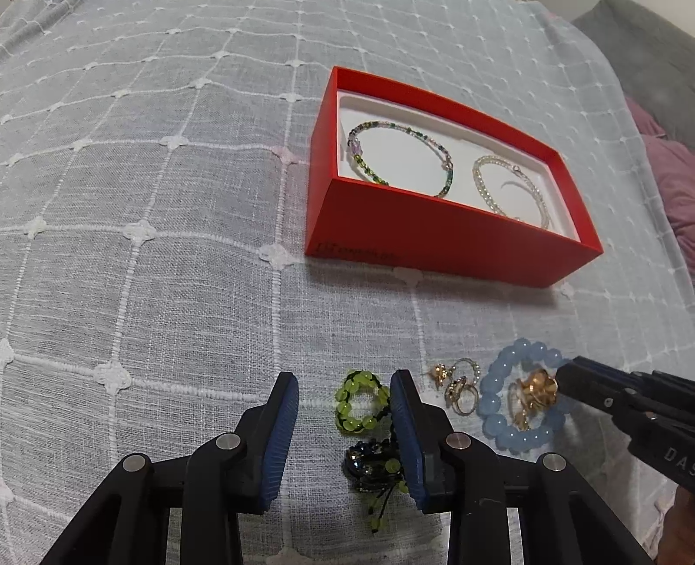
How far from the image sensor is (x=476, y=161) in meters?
0.175

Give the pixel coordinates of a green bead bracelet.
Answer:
(361, 404)

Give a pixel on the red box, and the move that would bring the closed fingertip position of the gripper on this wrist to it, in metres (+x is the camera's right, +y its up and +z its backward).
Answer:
[435,244], offset (0.042, 0.058, -0.019)

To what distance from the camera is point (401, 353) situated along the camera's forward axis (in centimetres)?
14.8

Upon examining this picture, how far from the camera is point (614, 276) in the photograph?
0.816 ft

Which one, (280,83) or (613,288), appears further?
(613,288)

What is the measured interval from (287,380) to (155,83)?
0.251 metres

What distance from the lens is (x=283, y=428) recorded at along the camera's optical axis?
87 mm

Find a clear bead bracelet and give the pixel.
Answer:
(513, 191)

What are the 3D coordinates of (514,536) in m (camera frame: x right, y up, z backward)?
(0.090, -0.133, -0.116)

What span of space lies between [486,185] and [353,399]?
0.463 ft

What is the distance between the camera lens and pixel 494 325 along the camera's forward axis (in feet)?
0.570

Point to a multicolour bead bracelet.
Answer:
[400,157]

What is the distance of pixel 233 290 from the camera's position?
13.6 centimetres

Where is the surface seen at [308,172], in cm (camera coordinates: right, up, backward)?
(-2.3, 7.1, -17.9)

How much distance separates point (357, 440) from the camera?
12.3 cm

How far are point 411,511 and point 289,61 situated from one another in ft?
1.111

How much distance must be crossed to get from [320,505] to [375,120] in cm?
18.9

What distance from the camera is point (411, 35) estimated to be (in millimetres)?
382

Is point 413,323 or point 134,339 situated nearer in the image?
point 134,339

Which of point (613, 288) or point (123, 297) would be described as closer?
point (123, 297)
